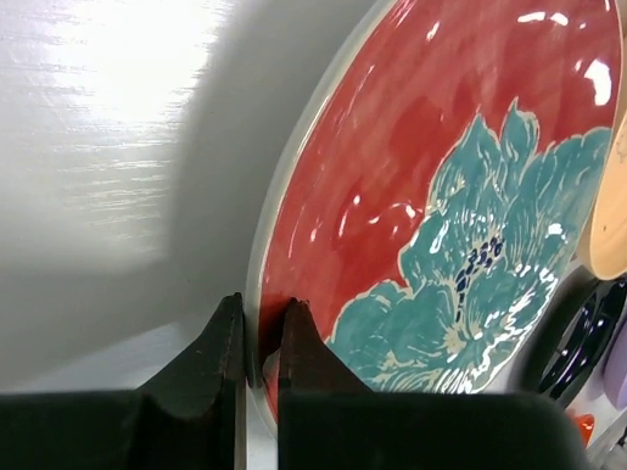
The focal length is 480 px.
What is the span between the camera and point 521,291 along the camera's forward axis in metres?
0.25

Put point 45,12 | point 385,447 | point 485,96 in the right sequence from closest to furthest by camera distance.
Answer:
point 385,447, point 45,12, point 485,96

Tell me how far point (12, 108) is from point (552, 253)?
24.6cm

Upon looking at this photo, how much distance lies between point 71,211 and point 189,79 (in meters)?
0.04

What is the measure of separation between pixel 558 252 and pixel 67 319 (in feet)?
0.77

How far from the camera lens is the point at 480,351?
0.24 meters

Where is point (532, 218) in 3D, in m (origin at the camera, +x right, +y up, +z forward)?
(0.106, 0.008, 0.235)

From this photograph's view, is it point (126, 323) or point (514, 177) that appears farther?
point (514, 177)

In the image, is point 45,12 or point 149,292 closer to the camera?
point 45,12

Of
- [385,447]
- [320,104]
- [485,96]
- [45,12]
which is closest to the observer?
[385,447]

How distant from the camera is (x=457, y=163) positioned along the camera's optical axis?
18.4 cm

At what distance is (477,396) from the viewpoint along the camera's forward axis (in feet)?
0.11

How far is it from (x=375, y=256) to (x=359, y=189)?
3.1 cm

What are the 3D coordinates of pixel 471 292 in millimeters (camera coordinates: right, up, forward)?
(74, -27, 227)

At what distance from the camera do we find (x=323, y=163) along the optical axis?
5.22 inches

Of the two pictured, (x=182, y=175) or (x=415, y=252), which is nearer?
(x=182, y=175)

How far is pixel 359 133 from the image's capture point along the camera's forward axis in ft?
0.46

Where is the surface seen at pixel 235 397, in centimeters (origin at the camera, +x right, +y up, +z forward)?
(-1.3, -2.7, 7.8)

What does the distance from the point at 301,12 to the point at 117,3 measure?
0.160 ft

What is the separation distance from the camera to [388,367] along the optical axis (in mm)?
203

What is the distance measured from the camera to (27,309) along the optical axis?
0.356 ft

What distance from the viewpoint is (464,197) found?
19.7cm

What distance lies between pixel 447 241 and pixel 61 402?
18.4 cm
